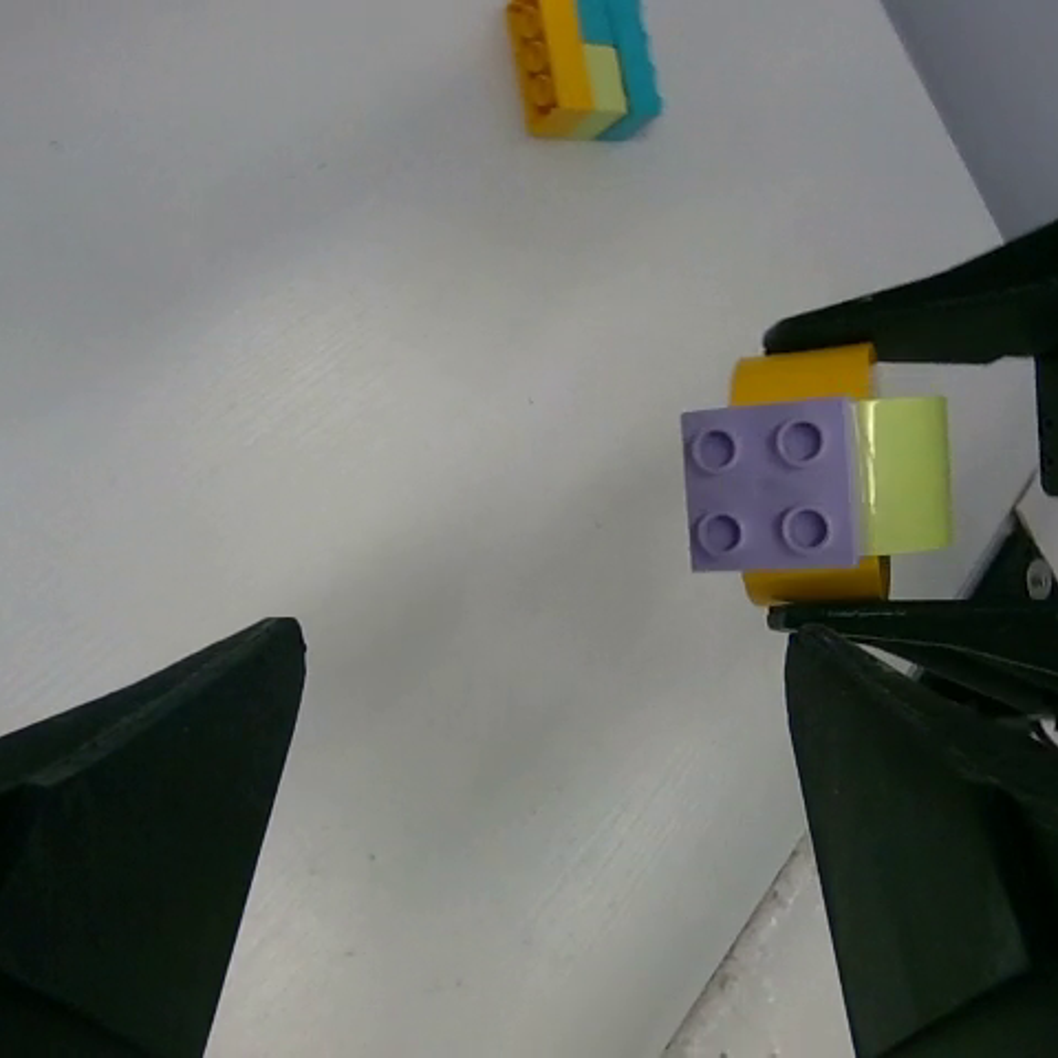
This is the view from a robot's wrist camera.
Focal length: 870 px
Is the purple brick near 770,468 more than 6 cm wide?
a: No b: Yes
a
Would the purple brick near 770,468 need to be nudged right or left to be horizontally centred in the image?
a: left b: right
a
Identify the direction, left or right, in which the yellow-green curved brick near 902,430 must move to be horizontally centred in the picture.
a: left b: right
a
